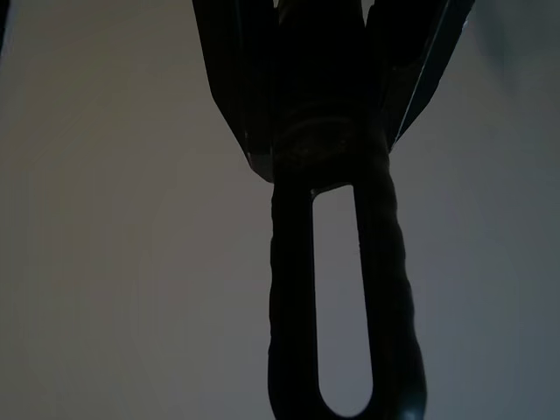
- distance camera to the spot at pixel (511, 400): 31 cm
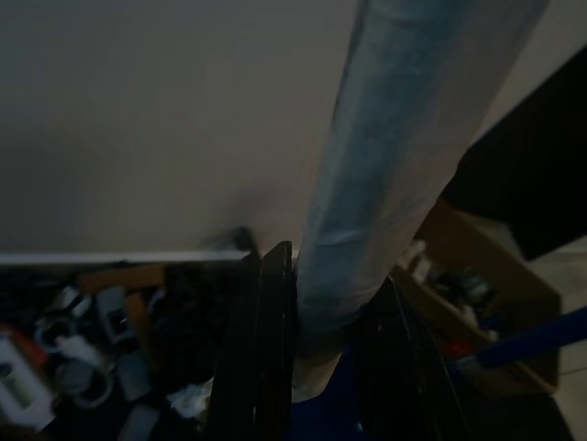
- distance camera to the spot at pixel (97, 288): 49 cm
